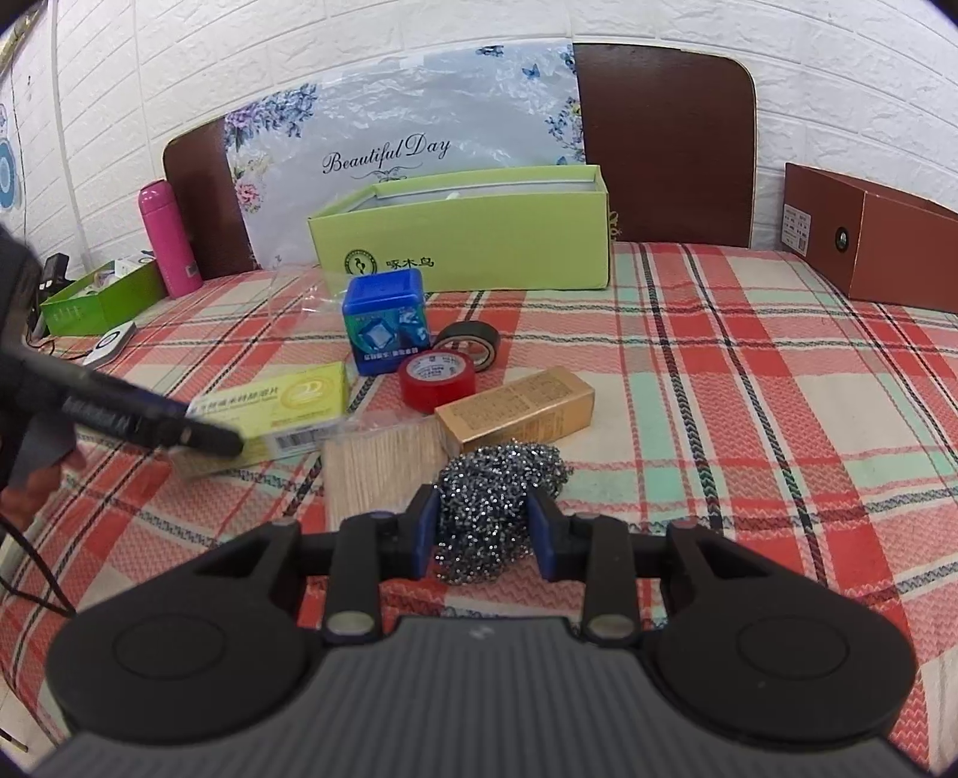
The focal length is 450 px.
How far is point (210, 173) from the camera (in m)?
0.523
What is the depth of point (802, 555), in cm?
14.9
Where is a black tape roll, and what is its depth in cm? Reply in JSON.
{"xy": [480, 339], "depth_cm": 28.1}
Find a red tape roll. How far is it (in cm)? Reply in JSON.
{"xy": [440, 376], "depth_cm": 26.1}
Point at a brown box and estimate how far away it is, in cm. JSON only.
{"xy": [543, 406], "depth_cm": 22.0}
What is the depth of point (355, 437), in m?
0.244
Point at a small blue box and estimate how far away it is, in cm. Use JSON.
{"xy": [384, 314], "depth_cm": 27.8}
